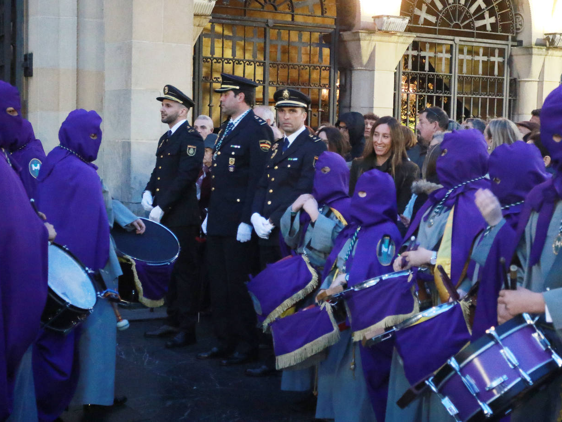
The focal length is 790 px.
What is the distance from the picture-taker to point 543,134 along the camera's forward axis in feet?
9.05

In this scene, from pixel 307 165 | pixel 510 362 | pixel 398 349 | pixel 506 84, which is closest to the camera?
pixel 510 362

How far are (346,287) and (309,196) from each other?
930mm

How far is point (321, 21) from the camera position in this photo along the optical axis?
10704 millimetres

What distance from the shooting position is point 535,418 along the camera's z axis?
282 centimetres

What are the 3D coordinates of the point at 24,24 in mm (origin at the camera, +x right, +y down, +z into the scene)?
(-2784, -2024, 8566)

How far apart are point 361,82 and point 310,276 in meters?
6.36

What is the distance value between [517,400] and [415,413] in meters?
1.17

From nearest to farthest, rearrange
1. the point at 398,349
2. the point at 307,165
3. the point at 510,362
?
the point at 510,362, the point at 398,349, the point at 307,165

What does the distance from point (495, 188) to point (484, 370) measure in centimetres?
102

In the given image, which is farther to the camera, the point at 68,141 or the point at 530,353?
the point at 68,141

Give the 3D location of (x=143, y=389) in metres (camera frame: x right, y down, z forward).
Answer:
(-0.93, 1.21, 5.33)

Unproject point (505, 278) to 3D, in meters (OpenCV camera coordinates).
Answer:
(0.84, 0.25, 2.92)

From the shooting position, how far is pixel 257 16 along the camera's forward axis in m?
10.3

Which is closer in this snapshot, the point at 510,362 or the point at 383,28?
the point at 510,362

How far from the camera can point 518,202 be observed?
3.31 meters

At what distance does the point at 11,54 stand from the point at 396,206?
5.80 meters

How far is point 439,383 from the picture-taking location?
9.07 feet

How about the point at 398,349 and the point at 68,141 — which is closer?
the point at 398,349

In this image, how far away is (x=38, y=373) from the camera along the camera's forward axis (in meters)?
4.36

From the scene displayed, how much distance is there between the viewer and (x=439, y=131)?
712 centimetres

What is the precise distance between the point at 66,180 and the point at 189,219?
213 cm

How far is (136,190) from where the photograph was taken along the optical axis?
8133mm
